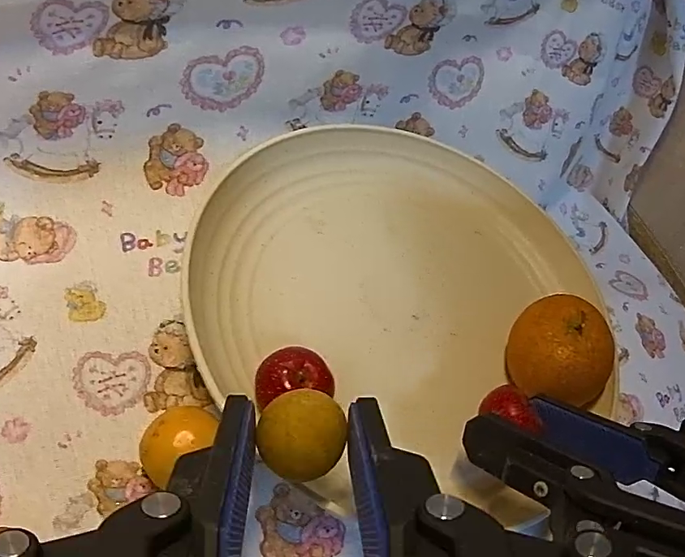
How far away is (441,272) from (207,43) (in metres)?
0.145

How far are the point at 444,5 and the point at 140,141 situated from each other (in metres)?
0.156

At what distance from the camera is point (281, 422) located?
0.372ft

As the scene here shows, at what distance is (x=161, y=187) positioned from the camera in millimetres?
213

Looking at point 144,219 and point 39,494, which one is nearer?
point 39,494

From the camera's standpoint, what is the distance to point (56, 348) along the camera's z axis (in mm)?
161

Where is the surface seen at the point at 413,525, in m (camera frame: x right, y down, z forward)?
(0.013, 0.041, 0.075)

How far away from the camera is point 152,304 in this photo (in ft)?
0.607

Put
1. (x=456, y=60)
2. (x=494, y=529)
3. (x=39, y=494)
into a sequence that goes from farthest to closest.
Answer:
(x=456, y=60) → (x=39, y=494) → (x=494, y=529)

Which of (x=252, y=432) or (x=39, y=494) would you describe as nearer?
(x=252, y=432)

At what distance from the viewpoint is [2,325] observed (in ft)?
0.518

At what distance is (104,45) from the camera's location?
0.156 metres

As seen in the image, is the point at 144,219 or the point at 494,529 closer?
the point at 494,529

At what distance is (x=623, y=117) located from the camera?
1.118ft

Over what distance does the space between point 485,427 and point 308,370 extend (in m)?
0.061

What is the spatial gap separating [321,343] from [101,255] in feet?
0.321

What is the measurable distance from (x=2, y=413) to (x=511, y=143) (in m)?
0.298

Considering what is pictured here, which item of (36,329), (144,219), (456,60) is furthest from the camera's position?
(456,60)

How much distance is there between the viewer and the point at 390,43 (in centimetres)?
22.0

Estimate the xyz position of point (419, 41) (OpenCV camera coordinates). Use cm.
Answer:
(4.0, -11.7, 22.7)

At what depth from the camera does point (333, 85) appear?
226 millimetres

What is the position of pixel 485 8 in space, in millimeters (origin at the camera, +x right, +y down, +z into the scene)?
(76, -138, 222)

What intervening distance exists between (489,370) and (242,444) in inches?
5.46
